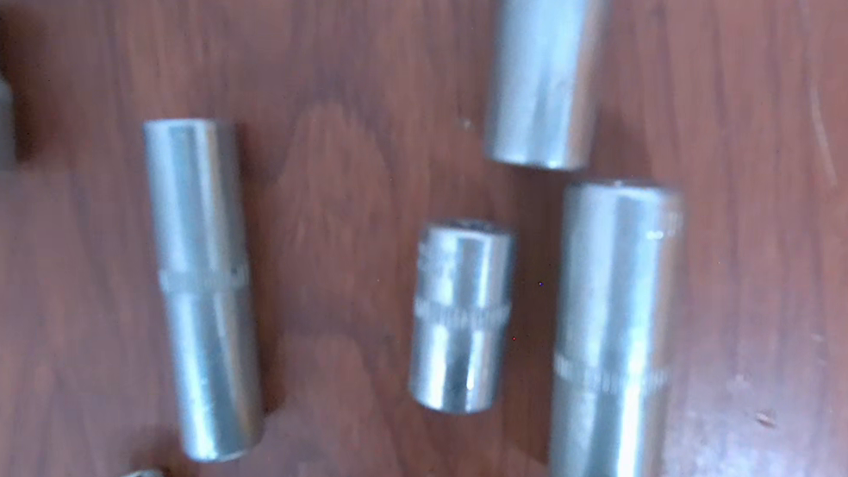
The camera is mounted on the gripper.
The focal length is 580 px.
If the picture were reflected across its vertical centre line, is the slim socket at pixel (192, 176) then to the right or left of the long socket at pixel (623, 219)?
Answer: right
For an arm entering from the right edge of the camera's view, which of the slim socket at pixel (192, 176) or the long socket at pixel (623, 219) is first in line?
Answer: the long socket
